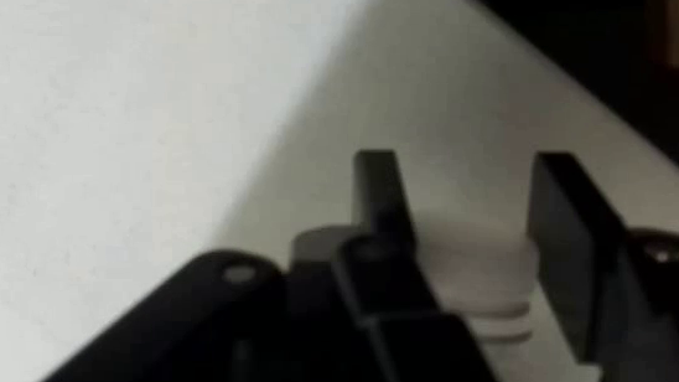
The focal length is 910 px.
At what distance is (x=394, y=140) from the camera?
0.638ft

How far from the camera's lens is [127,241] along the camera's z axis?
203mm

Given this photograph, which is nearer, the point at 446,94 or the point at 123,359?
the point at 123,359

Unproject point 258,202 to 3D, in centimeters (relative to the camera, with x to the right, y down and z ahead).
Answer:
(-1.8, 0.2, 19.9)

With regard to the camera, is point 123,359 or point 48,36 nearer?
point 123,359

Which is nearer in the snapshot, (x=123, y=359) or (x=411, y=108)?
(x=123, y=359)

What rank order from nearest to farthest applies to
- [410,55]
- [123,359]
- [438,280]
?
[123,359] → [438,280] → [410,55]

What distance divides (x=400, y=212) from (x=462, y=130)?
0.055 metres

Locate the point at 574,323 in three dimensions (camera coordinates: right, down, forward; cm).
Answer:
(3.7, 2.1, 14.9)

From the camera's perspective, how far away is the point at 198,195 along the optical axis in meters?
0.199

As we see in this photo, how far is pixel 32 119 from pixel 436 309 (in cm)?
12.3

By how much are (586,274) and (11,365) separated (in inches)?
5.33

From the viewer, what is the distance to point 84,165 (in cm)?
20.0

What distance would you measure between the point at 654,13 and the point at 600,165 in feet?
0.558

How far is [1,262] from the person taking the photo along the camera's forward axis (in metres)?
0.206

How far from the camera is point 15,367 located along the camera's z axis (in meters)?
0.211

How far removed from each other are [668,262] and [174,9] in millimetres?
113

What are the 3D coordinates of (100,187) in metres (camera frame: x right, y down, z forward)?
(-0.053, -0.001, 0.200)

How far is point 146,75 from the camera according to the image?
19.5cm

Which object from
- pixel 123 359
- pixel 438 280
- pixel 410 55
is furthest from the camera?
pixel 410 55

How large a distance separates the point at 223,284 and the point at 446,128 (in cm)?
8.8

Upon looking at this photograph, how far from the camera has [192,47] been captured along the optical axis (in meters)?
0.193

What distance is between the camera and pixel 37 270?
0.674ft
